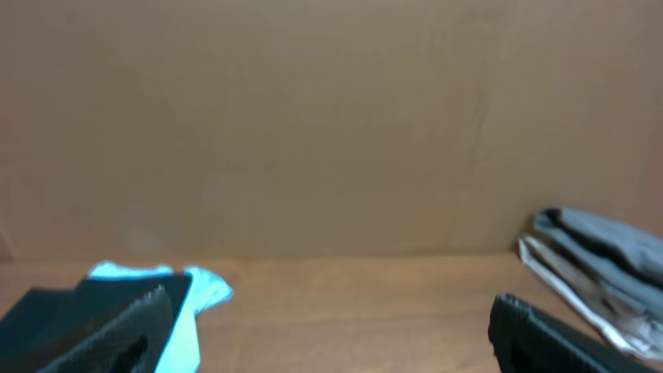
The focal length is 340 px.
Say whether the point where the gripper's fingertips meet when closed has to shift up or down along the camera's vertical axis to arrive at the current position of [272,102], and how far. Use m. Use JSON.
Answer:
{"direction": "up", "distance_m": 0.165}

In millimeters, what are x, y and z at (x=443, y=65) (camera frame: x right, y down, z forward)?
(177, -194, 536)

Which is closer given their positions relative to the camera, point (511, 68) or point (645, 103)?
point (511, 68)

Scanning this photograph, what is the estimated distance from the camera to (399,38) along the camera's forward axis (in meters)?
0.505

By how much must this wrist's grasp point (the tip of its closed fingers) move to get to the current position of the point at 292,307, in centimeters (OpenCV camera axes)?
(-6.4, 16.0, 44.9)

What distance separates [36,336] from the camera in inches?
16.88

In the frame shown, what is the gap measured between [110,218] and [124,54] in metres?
0.276

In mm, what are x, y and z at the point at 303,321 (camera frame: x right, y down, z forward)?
(-46, 207, 516)

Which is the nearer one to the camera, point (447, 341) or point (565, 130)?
point (447, 341)

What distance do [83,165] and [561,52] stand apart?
0.800m

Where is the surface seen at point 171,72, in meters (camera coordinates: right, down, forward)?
(-0.230, -0.164, 0.476)

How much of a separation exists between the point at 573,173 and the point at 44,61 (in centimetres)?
92.8

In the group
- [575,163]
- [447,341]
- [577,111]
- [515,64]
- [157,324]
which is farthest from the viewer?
[575,163]

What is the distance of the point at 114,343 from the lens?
71 mm

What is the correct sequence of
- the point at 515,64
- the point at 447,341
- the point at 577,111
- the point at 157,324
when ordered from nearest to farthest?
1. the point at 157,324
2. the point at 447,341
3. the point at 515,64
4. the point at 577,111

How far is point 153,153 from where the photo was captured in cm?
52.8

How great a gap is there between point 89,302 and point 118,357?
51.9cm

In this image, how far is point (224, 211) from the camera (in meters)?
0.595

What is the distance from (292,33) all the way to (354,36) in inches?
3.58

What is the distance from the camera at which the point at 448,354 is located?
19.02 inches

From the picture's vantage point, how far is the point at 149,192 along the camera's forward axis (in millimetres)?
557

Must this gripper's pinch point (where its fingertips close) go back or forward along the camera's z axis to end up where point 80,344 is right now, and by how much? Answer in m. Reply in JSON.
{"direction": "back", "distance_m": 0.033}

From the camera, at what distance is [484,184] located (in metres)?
0.662

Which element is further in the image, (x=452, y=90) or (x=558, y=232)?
(x=558, y=232)

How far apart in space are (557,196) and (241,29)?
0.693 m

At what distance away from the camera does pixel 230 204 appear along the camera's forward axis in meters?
0.589

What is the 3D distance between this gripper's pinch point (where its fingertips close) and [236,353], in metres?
0.430
